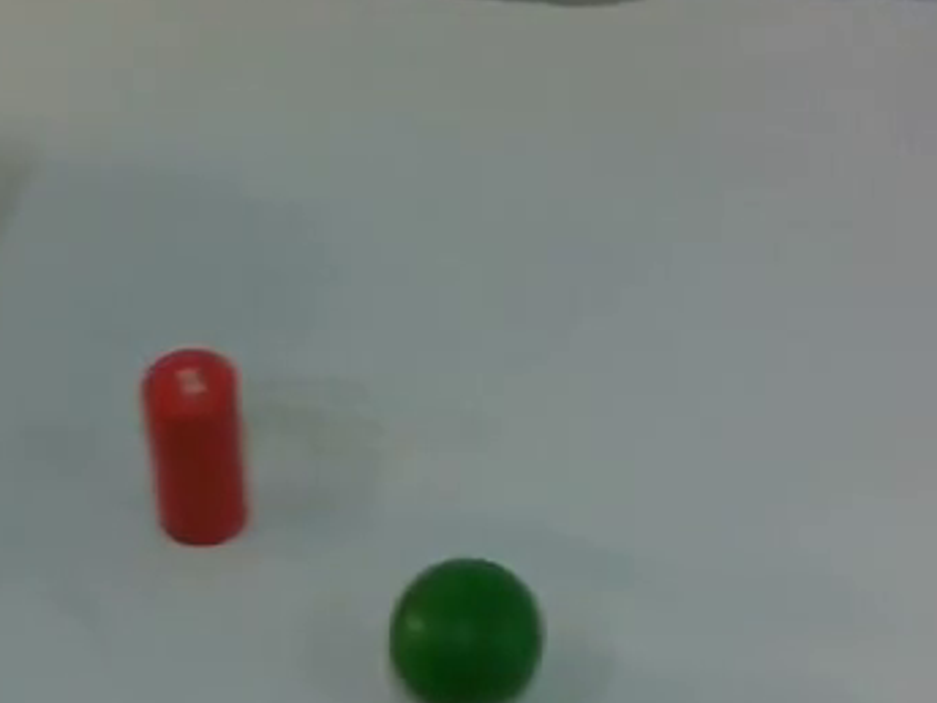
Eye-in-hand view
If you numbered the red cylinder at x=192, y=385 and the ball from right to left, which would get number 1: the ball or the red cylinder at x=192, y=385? the ball
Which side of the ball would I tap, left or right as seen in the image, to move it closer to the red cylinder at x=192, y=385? right
